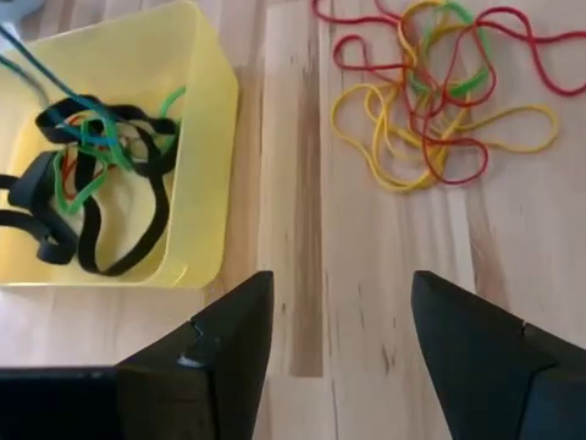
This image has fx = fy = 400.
In this image, is the yellow bin at (126,60) less than 18 centimetres from the tips of the fingers?
a: Yes b: No
-> b
